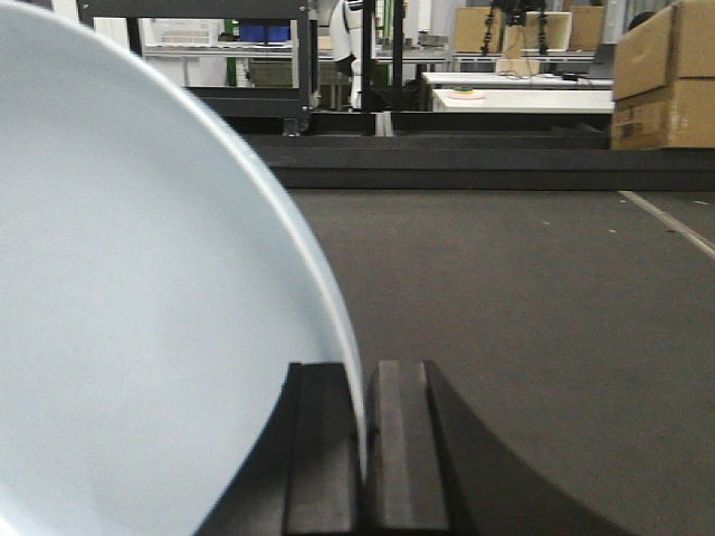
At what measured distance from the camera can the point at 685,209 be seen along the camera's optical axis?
951 millimetres

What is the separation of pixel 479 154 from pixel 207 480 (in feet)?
3.182

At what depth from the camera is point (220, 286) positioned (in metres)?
0.137

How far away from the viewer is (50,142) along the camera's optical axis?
141 millimetres

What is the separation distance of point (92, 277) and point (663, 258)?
79.9 centimetres

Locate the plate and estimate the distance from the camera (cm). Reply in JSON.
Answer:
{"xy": [134, 313], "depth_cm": 14.4}

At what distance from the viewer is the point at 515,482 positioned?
0.072 metres

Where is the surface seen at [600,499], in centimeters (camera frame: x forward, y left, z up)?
(38.5, -16.8, -17.3)

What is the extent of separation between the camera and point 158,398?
5.62 inches

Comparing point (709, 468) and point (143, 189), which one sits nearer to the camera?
point (143, 189)

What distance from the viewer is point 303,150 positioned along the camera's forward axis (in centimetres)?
103.4

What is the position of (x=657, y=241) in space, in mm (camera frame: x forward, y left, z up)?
(829, -447, 12)

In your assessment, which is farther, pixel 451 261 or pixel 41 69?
pixel 451 261

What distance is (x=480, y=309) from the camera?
64.3 cm

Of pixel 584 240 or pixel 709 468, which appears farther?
pixel 584 240

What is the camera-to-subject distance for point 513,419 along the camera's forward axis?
0.471 metres

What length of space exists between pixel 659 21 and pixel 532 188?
382mm

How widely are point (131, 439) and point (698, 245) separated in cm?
87.0
